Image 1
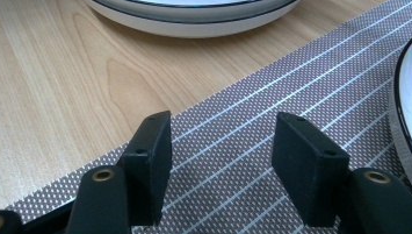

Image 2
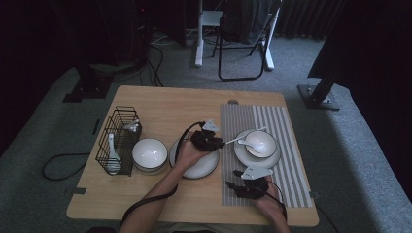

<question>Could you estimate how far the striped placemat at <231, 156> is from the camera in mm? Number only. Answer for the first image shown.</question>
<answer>121</answer>
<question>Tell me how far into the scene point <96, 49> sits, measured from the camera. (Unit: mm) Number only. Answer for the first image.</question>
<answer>160</answer>
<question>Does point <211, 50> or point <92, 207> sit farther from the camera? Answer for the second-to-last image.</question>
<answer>point <211, 50></answer>
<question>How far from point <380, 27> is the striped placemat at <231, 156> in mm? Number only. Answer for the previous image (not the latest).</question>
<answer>156</answer>
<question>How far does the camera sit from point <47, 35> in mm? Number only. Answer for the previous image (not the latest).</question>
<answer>166</answer>
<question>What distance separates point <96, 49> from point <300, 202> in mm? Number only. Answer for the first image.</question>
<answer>146</answer>
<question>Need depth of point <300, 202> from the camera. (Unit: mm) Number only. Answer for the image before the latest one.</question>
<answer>78</answer>
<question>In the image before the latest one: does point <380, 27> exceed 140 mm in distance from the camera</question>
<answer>yep</answer>
